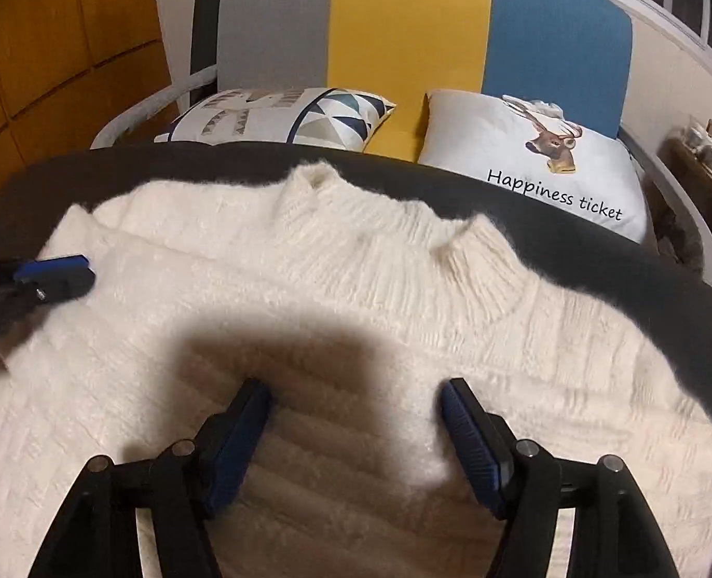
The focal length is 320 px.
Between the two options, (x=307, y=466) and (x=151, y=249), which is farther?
(x=151, y=249)

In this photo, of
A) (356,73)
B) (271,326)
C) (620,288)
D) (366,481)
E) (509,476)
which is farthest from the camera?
(356,73)

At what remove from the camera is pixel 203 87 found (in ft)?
2.495

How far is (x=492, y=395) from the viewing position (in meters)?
0.113

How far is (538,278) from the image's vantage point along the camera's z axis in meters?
0.156

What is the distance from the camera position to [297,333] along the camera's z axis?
0.124 metres

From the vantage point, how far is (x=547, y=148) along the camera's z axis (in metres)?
0.473

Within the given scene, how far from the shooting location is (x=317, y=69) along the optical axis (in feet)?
2.234

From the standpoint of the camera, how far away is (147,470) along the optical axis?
0.061 metres

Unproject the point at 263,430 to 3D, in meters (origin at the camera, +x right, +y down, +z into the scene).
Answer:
(-0.032, 0.049, 0.100)

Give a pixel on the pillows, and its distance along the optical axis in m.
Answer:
(529, 159), 0.476 m

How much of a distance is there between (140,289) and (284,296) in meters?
0.077

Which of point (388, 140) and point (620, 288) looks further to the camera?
point (388, 140)

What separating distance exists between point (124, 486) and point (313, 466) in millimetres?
60

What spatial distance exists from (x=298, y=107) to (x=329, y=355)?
59.9 cm

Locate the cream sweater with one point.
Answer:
(388, 288)

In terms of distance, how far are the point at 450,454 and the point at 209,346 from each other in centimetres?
10.0

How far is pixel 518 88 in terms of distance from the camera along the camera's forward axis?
564mm

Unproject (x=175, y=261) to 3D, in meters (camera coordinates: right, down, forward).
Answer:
(-0.093, -0.015, 0.147)
